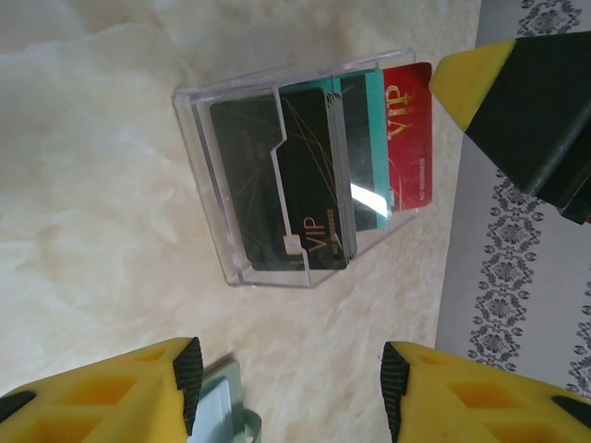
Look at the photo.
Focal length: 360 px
> What's the distance between the gripper's fingertips and the dark red card near (x=409, y=101)? Give it in centimeters. Round it.
16 centimeters
> In this picture, how far from the camera is the card holder near (x=278, y=234)? Give it in centimeters. Round it.
19 centimeters
